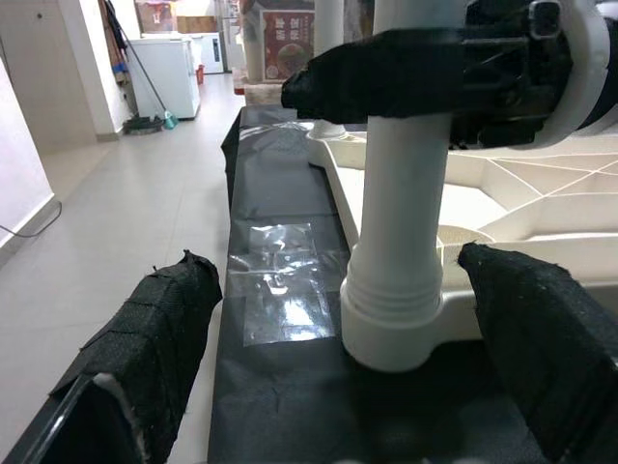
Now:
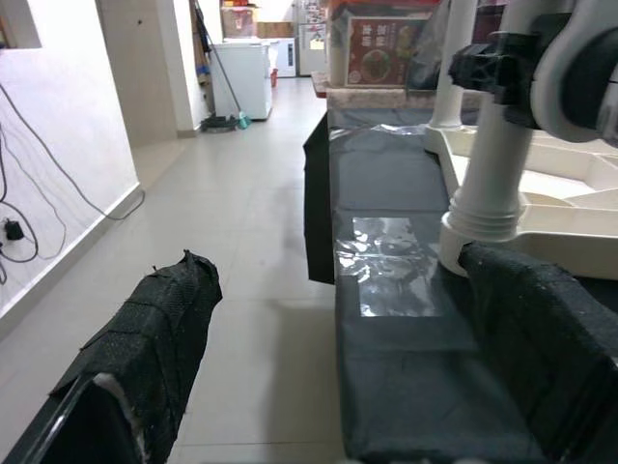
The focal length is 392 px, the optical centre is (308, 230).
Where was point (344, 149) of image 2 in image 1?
[252, 149]
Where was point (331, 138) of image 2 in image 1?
[241, 138]
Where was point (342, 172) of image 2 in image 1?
[247, 176]
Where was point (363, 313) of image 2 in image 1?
[250, 341]
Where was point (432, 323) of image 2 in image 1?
[321, 345]
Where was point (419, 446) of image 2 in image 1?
out of view
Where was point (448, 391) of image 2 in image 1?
[329, 427]
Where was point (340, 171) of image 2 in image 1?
[245, 175]
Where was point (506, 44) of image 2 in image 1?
moved
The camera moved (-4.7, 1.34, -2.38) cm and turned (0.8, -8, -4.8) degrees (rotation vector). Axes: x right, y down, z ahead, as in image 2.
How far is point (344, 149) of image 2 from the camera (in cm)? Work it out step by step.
Match in image 1: (252, 149)
Lens distortion: small
Corrected for the turn = (252, 149) rotated by (-0.8, 8, 4.8) degrees = (314, 153)
Parallax in x = 314 - 344 = -30 px
Pixels from centre = 314 - 308 = 6 px
Depth = (focal length * move right - pixels from centre * move ahead) / parallax = (392 * (-4.7) - 6 * (-2.38)) / (-30) = (-1842.4 - (-14.28)) / (-30) = -1828.12 / (-30) = 60.9 cm
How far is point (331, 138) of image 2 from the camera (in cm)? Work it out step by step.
Match in image 1: (241, 138)
Lens distortion: small
Corrected for the turn = (241, 138) rotated by (-0.8, 8, 4.8) degrees = (304, 142)
Parallax in x = 304 - 331 = -27 px
Pixels from centre = 304 - 308 = -4 px
Depth = (focal length * move right - pixels from centre * move ahead) / parallax = (392 * (-4.7) - (-4) * (-2.38)) / (-27) = (-1842.4 - 9.52) / (-27) = -1851.92 / (-27) = 68.6 cm
